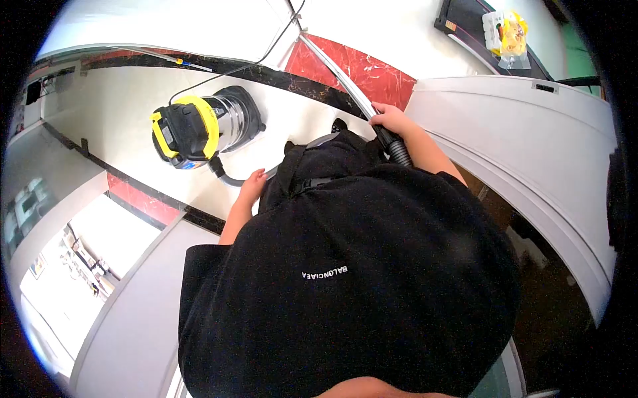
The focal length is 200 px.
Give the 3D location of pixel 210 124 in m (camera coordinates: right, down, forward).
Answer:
(-0.411, -0.305, 0.713)

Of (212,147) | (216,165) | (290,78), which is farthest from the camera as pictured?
(290,78)

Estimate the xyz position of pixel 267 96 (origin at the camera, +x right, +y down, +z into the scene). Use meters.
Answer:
(-0.285, -0.653, 1.151)

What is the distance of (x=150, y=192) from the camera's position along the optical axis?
156.1cm

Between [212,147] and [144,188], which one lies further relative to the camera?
[144,188]

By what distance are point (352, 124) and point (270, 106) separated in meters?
0.53

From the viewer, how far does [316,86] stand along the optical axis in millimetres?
1088

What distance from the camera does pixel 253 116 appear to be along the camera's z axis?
3.575 feet

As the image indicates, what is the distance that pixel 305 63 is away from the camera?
1016 millimetres

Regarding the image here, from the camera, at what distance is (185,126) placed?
0.65 meters

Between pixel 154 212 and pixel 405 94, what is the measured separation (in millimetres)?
2434

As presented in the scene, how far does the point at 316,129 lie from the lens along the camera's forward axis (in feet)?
4.00

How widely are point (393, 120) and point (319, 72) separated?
850 mm

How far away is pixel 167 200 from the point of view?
61.51 inches

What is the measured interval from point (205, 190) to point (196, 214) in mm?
250

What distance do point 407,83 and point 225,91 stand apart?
1155mm

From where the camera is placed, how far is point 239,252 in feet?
1.22

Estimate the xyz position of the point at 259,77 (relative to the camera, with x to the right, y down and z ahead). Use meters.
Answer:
(-0.326, -0.757, 1.068)

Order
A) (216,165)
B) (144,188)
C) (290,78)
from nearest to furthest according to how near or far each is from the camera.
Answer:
(216,165) < (290,78) < (144,188)

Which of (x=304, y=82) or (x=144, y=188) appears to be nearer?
(x=304, y=82)

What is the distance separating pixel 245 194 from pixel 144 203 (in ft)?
6.64

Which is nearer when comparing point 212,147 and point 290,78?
point 212,147

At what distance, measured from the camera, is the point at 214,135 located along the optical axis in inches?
29.86
